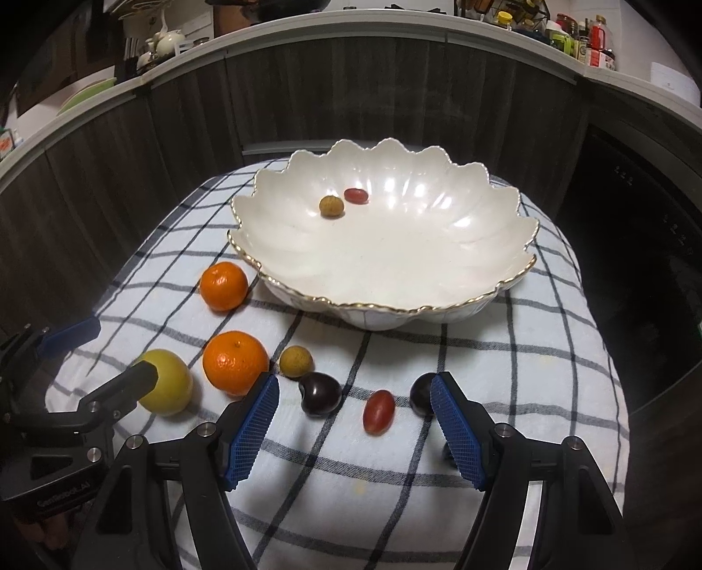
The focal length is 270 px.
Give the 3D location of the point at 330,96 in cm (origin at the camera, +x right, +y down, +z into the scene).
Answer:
(-6.4, -53.4, 55.1)

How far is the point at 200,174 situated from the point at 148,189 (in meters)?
0.217

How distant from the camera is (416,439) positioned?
0.499 feet

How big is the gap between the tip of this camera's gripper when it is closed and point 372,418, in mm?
41

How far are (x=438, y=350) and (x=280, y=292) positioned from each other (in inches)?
4.80

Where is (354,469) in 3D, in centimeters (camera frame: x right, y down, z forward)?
(0.0, 10.1, 14.1)

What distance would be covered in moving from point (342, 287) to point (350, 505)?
0.551ft

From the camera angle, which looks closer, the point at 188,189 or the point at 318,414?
the point at 318,414

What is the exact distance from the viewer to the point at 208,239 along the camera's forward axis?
0.954 feet

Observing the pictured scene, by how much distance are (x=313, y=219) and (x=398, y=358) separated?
187 millimetres

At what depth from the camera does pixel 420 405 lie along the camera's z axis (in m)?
0.156

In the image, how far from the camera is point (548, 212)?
2.095 feet

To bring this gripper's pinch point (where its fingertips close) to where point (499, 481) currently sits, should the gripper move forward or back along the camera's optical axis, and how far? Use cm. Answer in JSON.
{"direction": "back", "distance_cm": 7.6}

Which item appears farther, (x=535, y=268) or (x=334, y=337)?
(x=535, y=268)

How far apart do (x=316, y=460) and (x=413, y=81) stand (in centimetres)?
73.6

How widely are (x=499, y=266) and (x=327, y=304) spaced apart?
14.9 cm

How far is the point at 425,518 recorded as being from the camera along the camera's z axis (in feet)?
0.384

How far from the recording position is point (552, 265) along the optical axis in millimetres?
251

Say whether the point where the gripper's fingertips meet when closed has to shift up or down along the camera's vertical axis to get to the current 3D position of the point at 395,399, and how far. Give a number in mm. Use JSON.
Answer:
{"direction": "down", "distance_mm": 29}

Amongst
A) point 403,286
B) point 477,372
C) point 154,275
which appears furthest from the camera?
point 154,275

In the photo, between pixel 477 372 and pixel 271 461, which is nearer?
pixel 271 461

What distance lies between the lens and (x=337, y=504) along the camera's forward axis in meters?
0.126

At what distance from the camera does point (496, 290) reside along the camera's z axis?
0.155m

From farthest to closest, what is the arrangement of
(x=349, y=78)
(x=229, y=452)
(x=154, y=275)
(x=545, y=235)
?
1. (x=349, y=78)
2. (x=545, y=235)
3. (x=154, y=275)
4. (x=229, y=452)

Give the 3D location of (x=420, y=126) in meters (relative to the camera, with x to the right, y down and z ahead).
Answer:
(0.170, -0.453, 0.575)

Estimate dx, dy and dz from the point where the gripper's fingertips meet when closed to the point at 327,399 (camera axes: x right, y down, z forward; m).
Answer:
(-0.018, 0.022, 0.026)

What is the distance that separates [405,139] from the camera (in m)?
0.616
